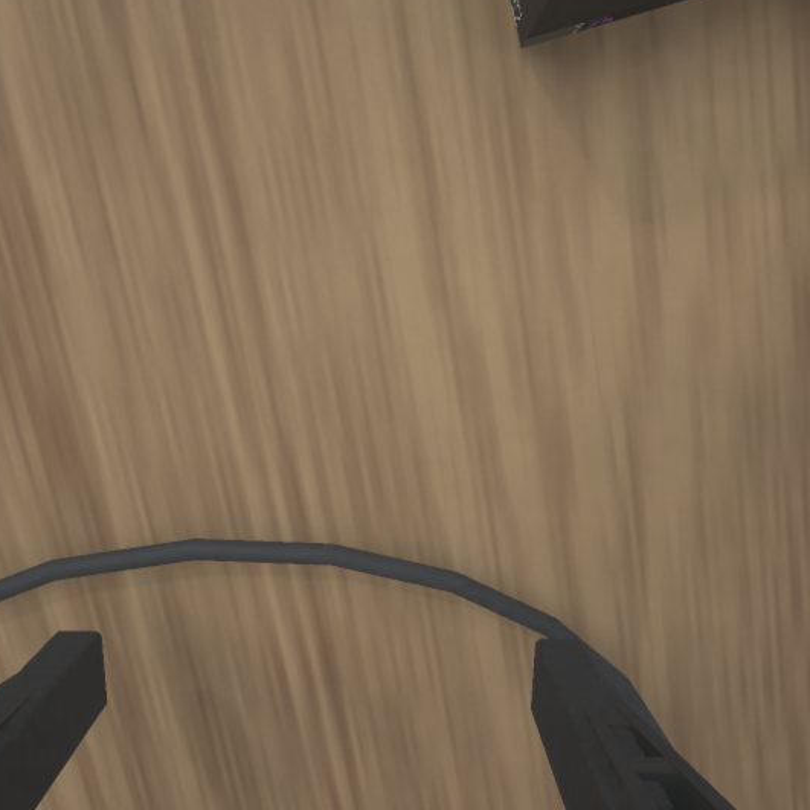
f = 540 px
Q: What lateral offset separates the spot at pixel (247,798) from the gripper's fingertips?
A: Left 1.7 cm.
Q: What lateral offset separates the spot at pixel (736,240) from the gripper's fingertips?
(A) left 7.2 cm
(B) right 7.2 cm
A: B
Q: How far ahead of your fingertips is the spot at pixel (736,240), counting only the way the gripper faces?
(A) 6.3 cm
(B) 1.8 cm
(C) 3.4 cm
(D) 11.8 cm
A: B
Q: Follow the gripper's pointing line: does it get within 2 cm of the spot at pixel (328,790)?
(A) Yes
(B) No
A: B
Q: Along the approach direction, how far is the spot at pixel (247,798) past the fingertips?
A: 1.5 cm.
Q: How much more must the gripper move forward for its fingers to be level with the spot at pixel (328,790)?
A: 1.5 cm.
